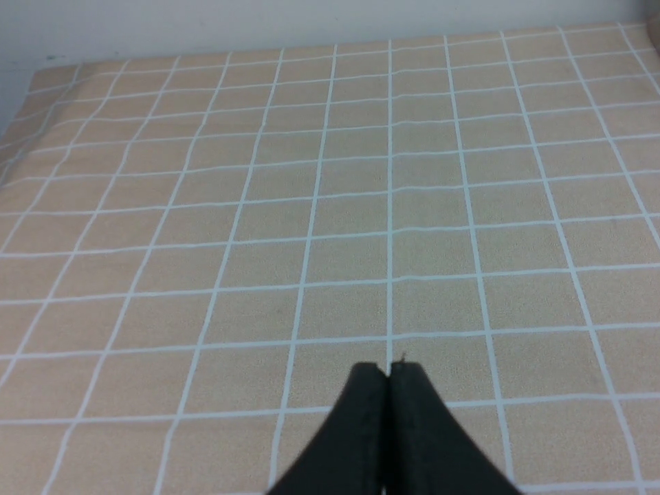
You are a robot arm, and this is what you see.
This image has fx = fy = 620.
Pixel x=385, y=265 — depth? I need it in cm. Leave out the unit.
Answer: 34.3
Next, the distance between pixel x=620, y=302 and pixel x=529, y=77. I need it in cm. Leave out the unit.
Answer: 23.5
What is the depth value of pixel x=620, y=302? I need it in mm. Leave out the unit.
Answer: 296
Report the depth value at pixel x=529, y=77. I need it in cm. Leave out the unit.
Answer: 47.0
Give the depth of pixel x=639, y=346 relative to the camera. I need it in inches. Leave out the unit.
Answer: 10.9
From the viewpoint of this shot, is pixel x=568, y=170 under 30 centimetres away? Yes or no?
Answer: no
